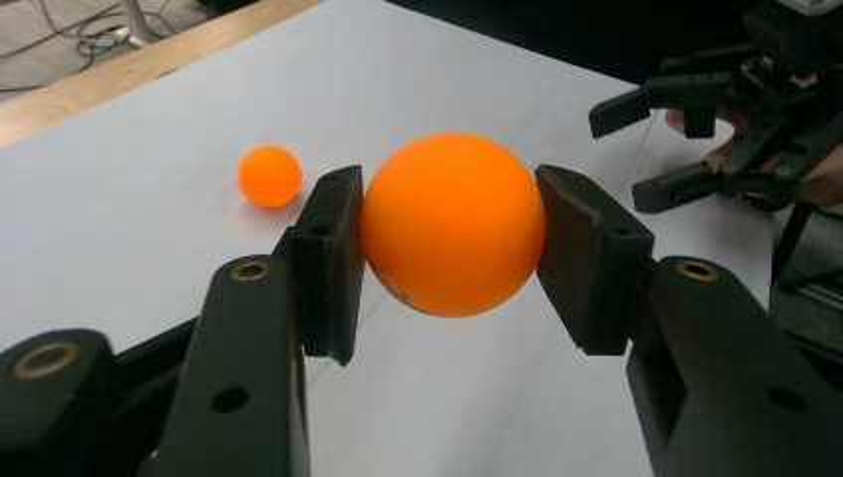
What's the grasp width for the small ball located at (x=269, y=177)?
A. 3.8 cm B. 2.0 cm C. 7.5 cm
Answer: A. 3.8 cm
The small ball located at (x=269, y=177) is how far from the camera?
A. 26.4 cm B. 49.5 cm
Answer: A. 26.4 cm
